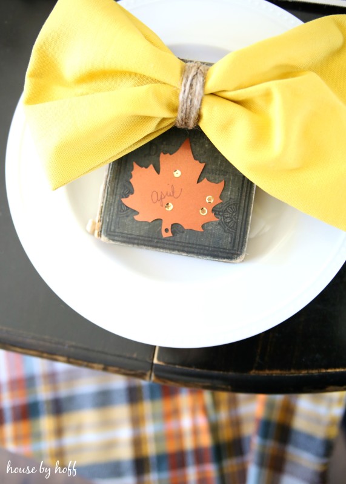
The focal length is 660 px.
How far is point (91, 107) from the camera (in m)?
0.47
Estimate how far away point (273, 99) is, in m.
0.46
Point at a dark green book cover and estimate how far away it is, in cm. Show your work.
Pixel: (181, 238)
Opposite edges: (102, 193), (250, 212)
Span in pixels = √((250 - 102)² + (212 - 193)²) = 149 px
True span ≈ 11.2 cm
Depth = focal length · true span / span in pixels = 660 · 11.2 / 149 = 49.6 cm
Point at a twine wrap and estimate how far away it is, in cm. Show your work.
Pixel: (191, 94)
Opposite edges: (185, 127), (197, 60)
Span in pixels = √((197 - 185)² + (127 - 60)²) = 68 px
True span ≈ 4.7 cm
Depth = focal length · true span / span in pixels = 660 · 4.7 / 68 = 45.6 cm
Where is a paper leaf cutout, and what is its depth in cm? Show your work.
Pixel: (174, 192)
Opposite edges: (122, 199), (219, 195)
Span in pixels = √((219 - 122)² + (199 - 195)²) = 97 px
True span ≈ 7.3 cm
Depth = focal length · true span / span in pixels = 660 · 7.3 / 97 = 49.7 cm
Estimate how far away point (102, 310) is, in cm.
50.9
